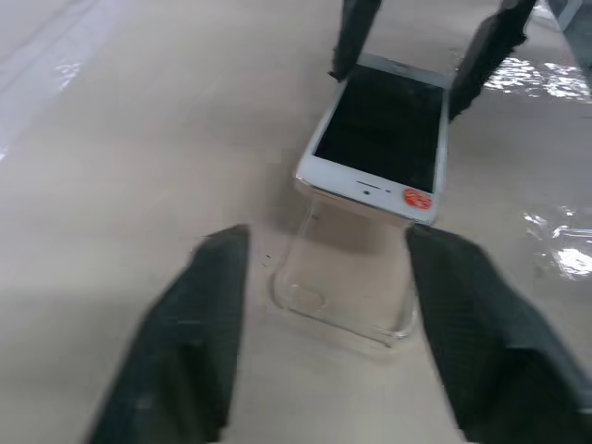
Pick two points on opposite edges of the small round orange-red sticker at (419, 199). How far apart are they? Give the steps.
Real span: about 1.1 cm
Edges: (404, 194), (431, 204)
Span in the image = sqrt((431 - 404)^2 + (204 - 194)^2) = 29 px
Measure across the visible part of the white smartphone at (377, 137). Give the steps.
Real span: about 5.9 cm
Edges: (320, 121), (445, 156)
Span in the image = sqrt((445 - 320)^2 + (156 - 121)^2) = 130 px
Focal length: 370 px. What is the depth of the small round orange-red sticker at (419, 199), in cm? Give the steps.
Distance from the camera = focal length * real span / span in the image = 370 * 1.1 / 29 = 14.0 cm
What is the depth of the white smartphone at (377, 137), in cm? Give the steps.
Distance from the camera = focal length * real span / span in the image = 370 * 5.9 / 130 = 16.8 cm
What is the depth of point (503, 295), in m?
0.067
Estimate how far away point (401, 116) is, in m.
0.178
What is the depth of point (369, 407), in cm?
12.1
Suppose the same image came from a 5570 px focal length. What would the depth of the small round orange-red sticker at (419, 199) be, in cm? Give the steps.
Distance from the camera = focal length * real span / span in the image = 5570 * 1.1 / 29 = 211.3 cm
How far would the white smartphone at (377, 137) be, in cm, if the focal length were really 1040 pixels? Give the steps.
Distance from the camera = focal length * real span / span in the image = 1040 * 5.9 / 130 = 47.2 cm
